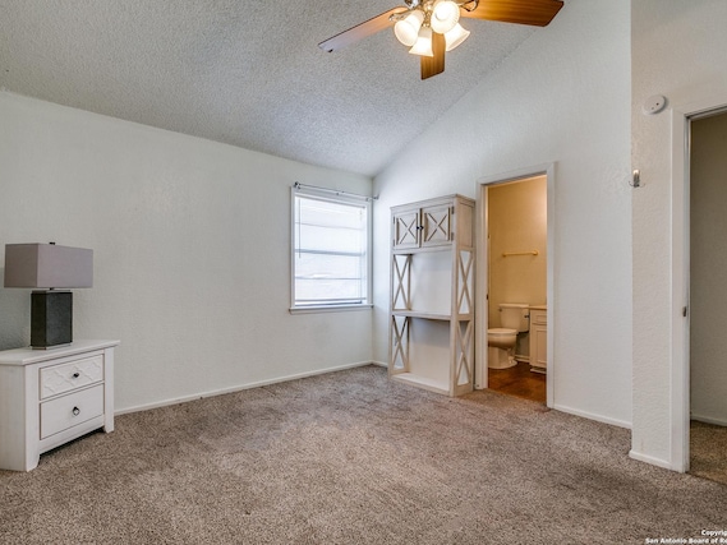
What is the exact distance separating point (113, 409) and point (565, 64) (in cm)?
442

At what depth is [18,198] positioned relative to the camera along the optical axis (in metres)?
2.71

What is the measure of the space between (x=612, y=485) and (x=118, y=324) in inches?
137

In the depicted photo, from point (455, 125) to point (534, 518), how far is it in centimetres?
349

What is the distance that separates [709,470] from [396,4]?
138 inches

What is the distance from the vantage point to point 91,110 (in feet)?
9.87

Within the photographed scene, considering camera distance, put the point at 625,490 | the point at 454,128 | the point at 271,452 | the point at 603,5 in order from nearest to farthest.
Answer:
the point at 625,490 < the point at 271,452 < the point at 603,5 < the point at 454,128

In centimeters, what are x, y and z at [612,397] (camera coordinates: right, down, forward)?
(187, 94, 310)

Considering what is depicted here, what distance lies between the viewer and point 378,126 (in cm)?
418

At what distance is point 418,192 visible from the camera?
4.51 metres

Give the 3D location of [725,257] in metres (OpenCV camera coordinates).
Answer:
(2.69, -0.11, 3.12)

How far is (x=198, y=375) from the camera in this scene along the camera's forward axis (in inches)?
141

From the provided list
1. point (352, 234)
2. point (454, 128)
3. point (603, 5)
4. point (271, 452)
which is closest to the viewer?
point (271, 452)

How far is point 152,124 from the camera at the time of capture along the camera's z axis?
3.31m

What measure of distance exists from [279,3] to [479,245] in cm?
263

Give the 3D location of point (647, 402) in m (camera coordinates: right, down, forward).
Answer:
(1.66, 0.76, 2.43)

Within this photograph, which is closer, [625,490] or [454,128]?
[625,490]

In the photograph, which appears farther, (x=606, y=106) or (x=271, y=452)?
(x=606, y=106)

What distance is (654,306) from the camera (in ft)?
7.89

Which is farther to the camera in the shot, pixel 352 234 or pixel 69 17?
pixel 352 234

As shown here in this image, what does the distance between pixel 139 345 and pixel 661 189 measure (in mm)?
3816

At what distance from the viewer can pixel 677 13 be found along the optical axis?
2.33 metres

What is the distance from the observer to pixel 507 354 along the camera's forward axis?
5.06m
